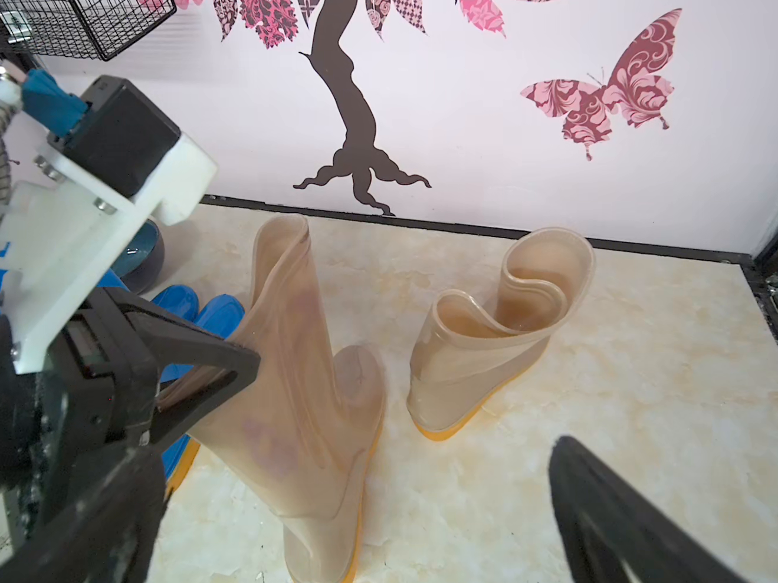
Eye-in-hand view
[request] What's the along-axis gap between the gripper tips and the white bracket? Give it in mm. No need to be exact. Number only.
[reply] 61
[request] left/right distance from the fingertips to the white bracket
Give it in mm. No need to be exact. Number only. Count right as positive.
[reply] -96
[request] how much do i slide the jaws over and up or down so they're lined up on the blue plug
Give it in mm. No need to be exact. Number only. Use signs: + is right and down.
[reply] [-97, -68]
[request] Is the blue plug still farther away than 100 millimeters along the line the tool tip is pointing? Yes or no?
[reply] no
